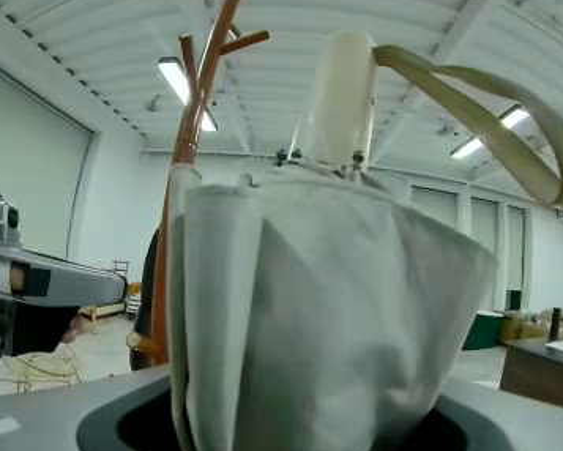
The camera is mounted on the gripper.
I want to know how far the spot at pixel (502, 234) is from the spot at pixel (262, 108). (Unit: cm) A rough figure will do. Return JSON.
Answer: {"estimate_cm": 445}
I want to know how far the spot at pixel (221, 111) is from the spot at pixel (406, 82). (Unit: cm) A rough figure will do. Return JSON.
Answer: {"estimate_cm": 216}
I want to know how far the spot at pixel (115, 144) is from the spot at pixel (246, 147). (Unit: cm) A rough figure will do. Return JSON.
Answer: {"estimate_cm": 197}
